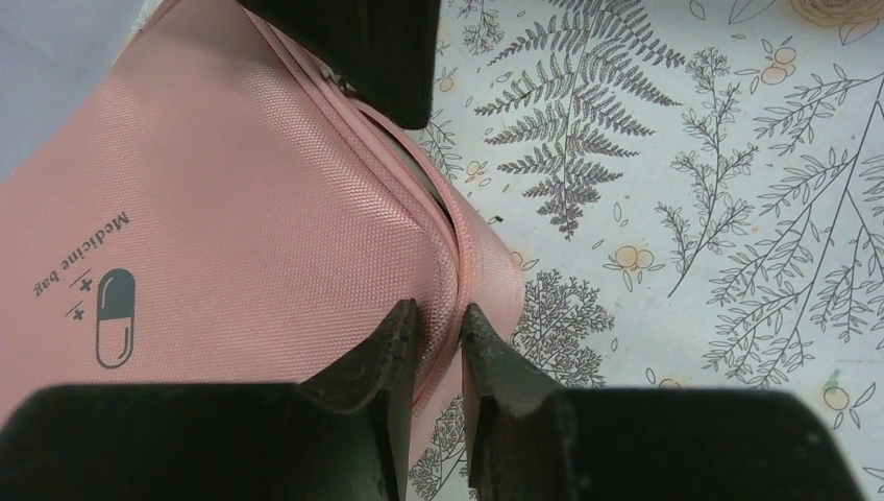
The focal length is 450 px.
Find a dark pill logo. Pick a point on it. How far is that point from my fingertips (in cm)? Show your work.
Where the fingertips would meet: pixel (437, 311), depth ≈ 14.9 cm
Dark pill logo: pixel (115, 315), depth ≈ 18.4 cm
Forward = object depth − fingertip depth = 18.4 − 14.9 = 3.5 cm
Right of the fingertips ≈ -13.4 cm
Down from the fingertips ≈ 0.6 cm
Total distance = √(forward² + right² + down²) = √(3.5² + (-13.4)² + 0.6²) = 13.9 cm
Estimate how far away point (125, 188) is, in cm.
19.3
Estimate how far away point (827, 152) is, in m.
0.189
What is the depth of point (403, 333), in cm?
11.1
